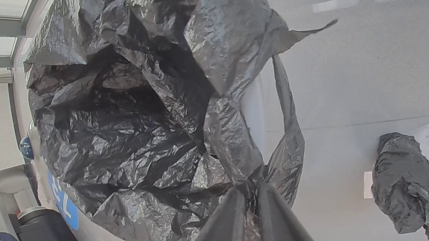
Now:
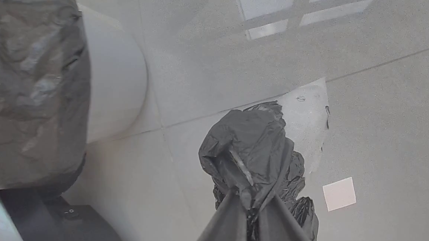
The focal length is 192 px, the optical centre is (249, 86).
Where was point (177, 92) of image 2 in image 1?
[304, 100]
